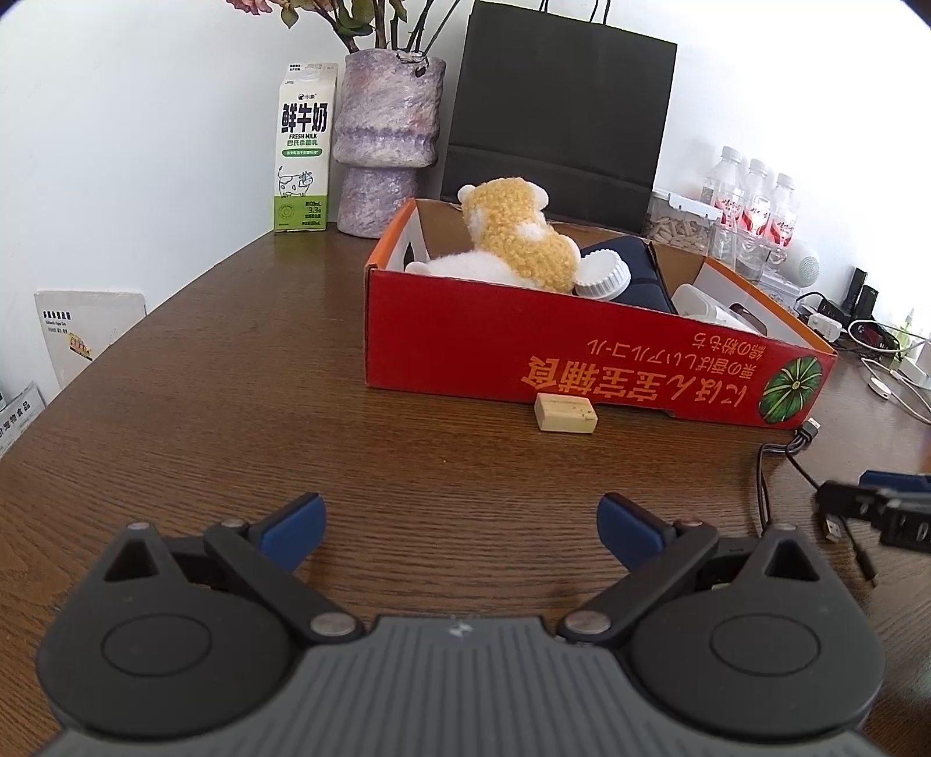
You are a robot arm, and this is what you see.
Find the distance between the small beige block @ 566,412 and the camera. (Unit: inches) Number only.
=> 9
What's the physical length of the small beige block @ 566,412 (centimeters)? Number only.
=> 3
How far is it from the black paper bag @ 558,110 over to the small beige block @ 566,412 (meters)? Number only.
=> 0.40
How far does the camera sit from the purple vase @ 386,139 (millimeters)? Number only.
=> 437
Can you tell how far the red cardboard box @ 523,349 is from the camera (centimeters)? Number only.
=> 23
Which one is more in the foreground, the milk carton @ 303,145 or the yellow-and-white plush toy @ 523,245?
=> yellow-and-white plush toy
